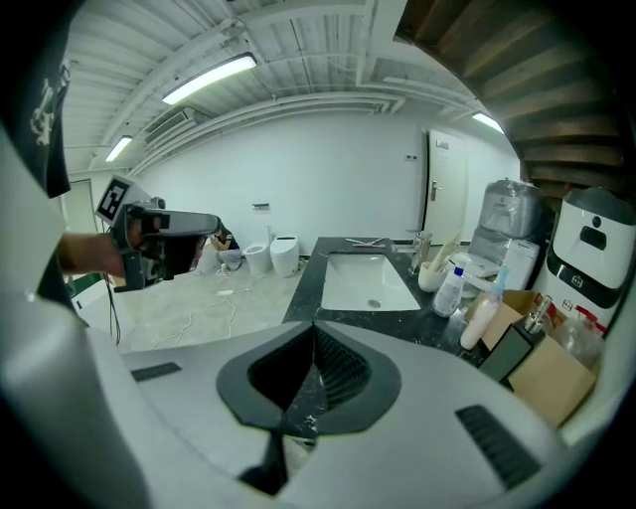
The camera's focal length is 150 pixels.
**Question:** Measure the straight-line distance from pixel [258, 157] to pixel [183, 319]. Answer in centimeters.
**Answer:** roughly 265.1 cm

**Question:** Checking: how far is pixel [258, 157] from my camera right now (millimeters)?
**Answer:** roughly 2249 mm

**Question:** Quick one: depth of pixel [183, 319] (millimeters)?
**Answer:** roughly 1321 mm

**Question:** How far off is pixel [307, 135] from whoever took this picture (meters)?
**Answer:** roughly 2.062 m

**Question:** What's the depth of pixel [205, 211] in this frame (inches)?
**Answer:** roughly 106.0 in

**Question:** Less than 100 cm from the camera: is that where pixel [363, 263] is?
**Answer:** yes

